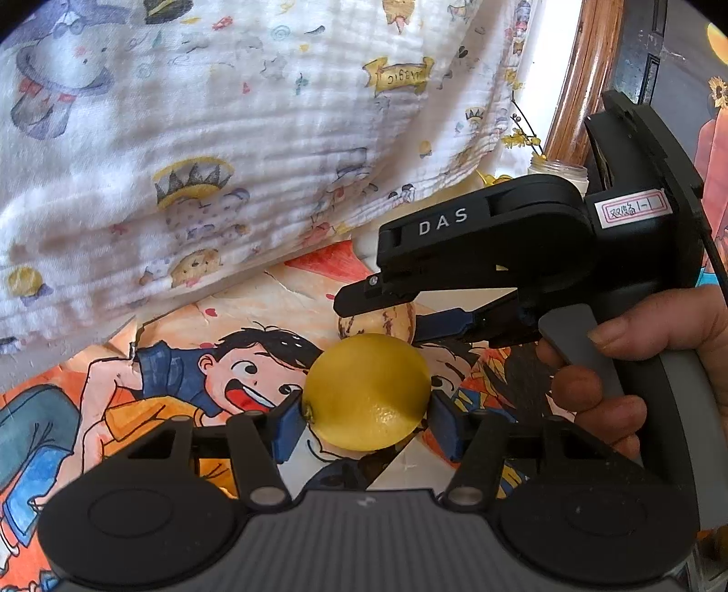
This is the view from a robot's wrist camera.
> Camera distance of the spot at [327, 250]?
285 mm.
> Is it the spot at [495, 354] or the tabletop @ [136, 410] that's farther from the camera?
The spot at [495, 354].
> Length of the straight line joining the lemon @ [368, 391] and the tabletop @ [136, 410]?
115 mm.
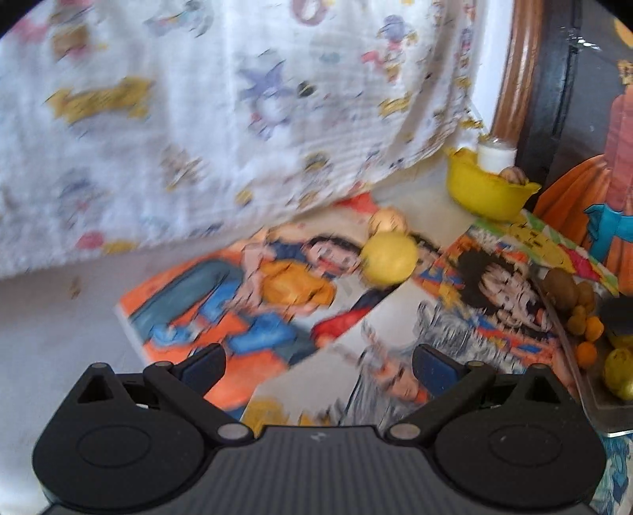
> Camera distance of the yellow lemon @ [390, 258]?
277 mm.
> Is it the spot at [407, 31] or the spot at [235, 90] that's farther from the camera?
The spot at [407, 31].
> Length of the straight line joining the yellow lemon @ [390, 258] and the spot at [235, 90]?
201 mm.
